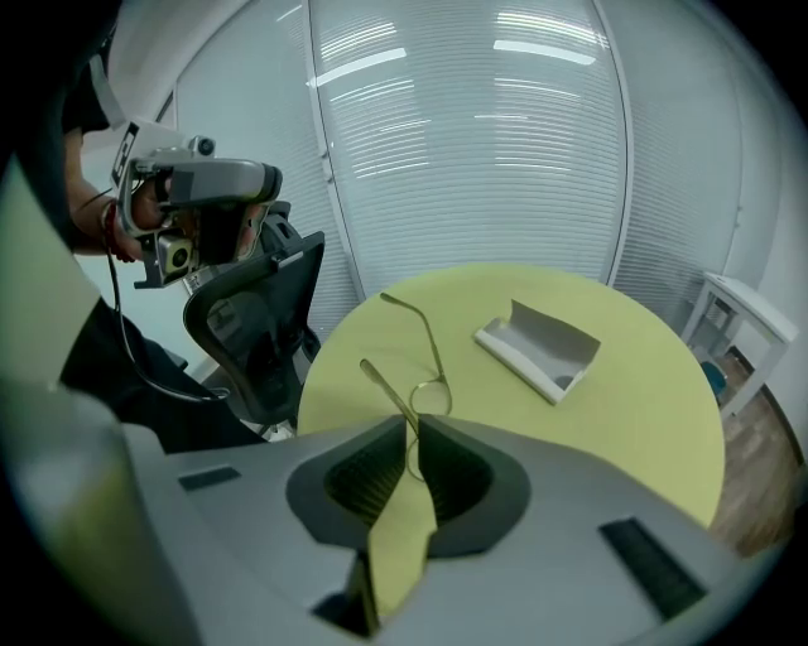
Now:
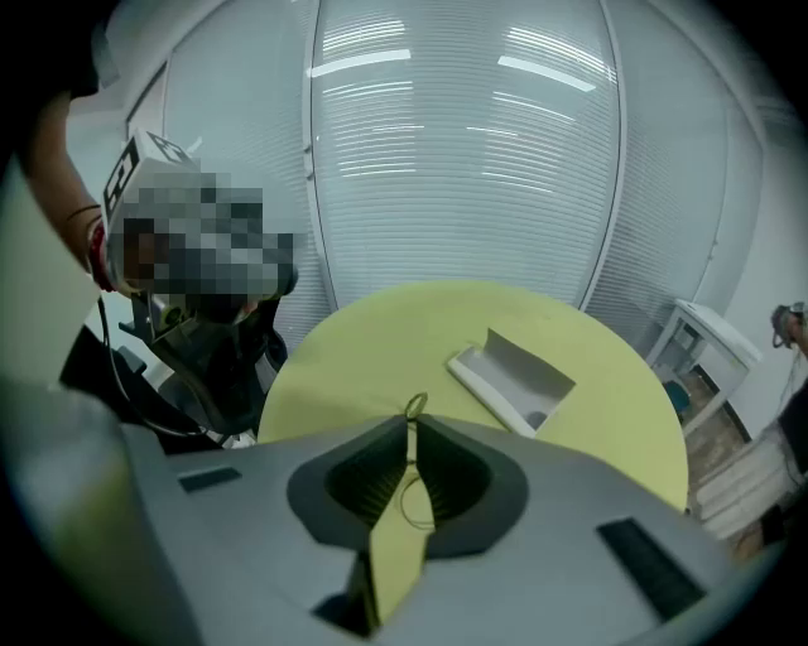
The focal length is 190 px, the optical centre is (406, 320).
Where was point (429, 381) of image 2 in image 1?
[455, 355]
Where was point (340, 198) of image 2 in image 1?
[360, 198]
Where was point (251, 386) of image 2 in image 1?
[289, 378]
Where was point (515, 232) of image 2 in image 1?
[533, 213]
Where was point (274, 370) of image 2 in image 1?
[309, 362]
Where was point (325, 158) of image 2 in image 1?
[341, 161]
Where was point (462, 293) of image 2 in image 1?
[486, 275]
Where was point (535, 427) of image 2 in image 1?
[564, 387]
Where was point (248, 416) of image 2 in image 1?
[285, 407]
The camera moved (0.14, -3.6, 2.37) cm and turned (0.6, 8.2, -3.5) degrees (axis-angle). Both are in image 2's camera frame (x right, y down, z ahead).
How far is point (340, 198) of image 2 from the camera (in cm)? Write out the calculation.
In image 1: (360, 198)
Lens distortion: too large to triangulate
Estimated depth ≈ 56.8 cm
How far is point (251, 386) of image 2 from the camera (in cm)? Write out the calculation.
In image 1: (289, 378)
Lens distortion: too large to triangulate
Estimated depth ≈ 51.4 cm
